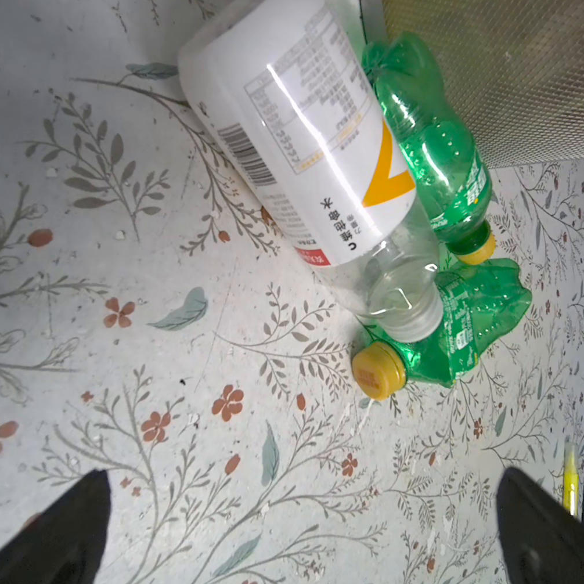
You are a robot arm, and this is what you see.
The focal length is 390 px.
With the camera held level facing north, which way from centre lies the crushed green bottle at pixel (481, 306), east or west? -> East
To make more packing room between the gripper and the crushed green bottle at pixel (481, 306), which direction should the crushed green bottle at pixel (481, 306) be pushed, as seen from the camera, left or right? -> Right
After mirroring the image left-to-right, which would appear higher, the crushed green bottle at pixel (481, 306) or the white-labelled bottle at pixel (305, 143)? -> The white-labelled bottle
